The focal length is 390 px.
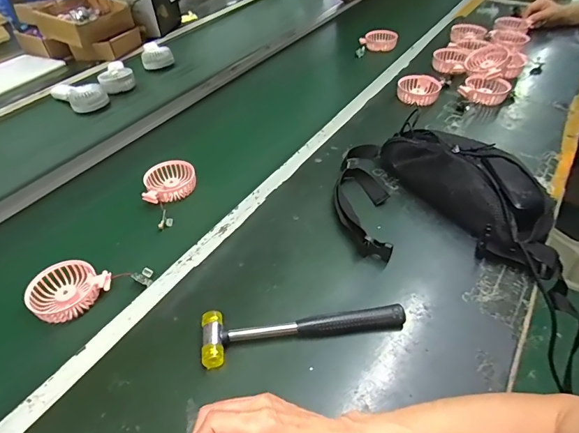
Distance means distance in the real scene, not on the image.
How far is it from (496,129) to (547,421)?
2.106ft

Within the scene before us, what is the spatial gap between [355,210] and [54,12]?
3.865 ft

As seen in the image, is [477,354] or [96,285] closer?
[477,354]

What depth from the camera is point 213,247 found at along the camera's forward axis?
22.89 inches

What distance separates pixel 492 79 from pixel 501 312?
0.613m

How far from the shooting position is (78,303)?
1.706 ft

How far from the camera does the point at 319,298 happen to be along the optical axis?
0.503m

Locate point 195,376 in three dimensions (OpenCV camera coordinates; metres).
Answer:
(-0.103, 0.177, 0.428)

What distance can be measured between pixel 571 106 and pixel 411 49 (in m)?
0.404

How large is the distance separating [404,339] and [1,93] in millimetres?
1268

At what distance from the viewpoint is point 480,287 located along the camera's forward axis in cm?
51.0

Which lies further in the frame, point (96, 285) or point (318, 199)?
point (318, 199)

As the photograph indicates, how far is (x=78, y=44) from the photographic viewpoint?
112.9cm

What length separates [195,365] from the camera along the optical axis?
436mm

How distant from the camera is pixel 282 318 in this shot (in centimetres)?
48.0

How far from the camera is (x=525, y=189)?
22.22 inches

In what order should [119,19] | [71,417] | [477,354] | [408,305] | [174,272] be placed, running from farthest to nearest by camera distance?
[119,19] > [174,272] > [408,305] > [477,354] > [71,417]

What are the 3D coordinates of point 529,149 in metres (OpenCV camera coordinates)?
(0.449, -0.125, 0.748)

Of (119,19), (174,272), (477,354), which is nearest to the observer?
(477,354)

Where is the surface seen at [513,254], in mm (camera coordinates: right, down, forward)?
(300, 51, 530)

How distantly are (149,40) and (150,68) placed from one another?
0.656 feet

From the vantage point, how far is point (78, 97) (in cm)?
95.6
